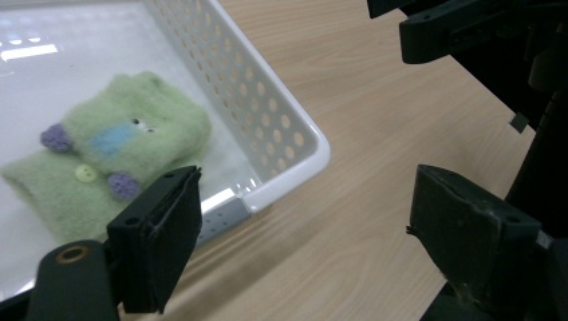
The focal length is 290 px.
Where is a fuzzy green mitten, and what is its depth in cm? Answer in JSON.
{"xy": [133, 134], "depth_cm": 17.6}
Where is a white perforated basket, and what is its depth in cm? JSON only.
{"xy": [74, 42], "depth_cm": 25.3}
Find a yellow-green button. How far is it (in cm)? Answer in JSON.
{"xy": [86, 173], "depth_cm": 16.3}
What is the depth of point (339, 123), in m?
0.308
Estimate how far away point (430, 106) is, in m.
0.379
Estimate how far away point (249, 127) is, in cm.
22.6
